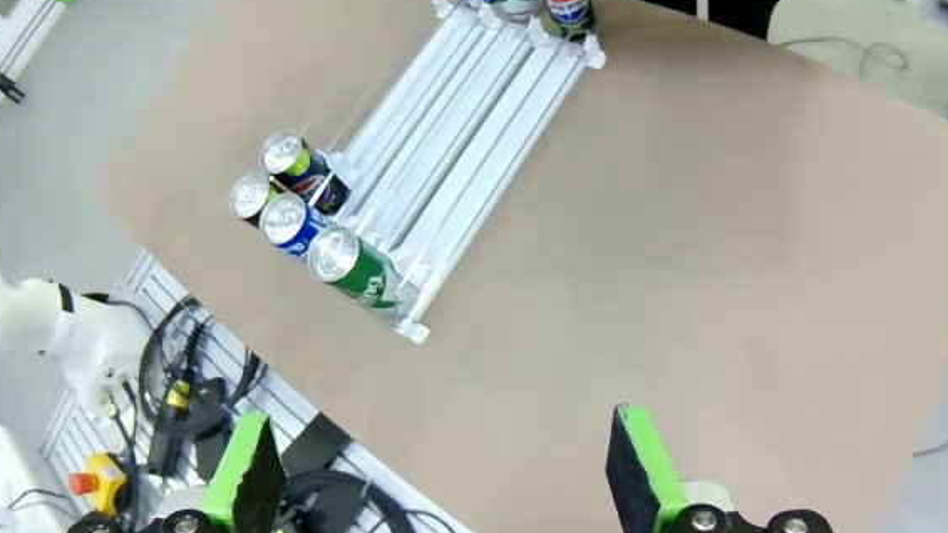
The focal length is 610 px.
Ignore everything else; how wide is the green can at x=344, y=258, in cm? 5 cm.
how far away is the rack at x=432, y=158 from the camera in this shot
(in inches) 27 in.
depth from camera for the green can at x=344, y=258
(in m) 0.51 m.
